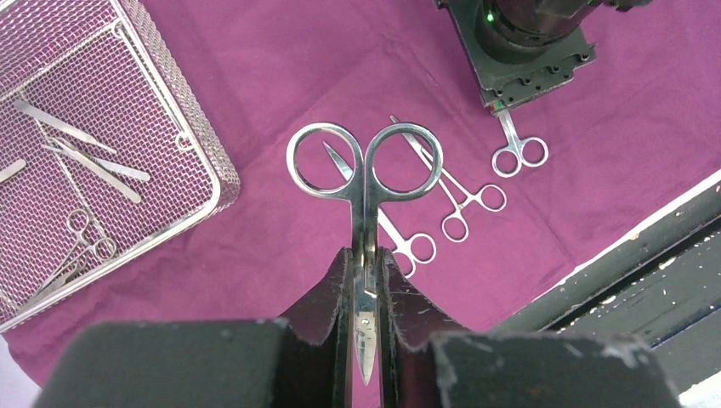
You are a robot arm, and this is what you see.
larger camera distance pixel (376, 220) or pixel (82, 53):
pixel (82, 53)
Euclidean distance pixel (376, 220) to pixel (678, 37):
37 centimetres
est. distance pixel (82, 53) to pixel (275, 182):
25 centimetres
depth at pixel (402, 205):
37 centimetres
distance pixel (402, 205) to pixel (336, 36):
18 centimetres
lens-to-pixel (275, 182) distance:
38 centimetres
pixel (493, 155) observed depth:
35 centimetres
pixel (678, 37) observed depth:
33 centimetres
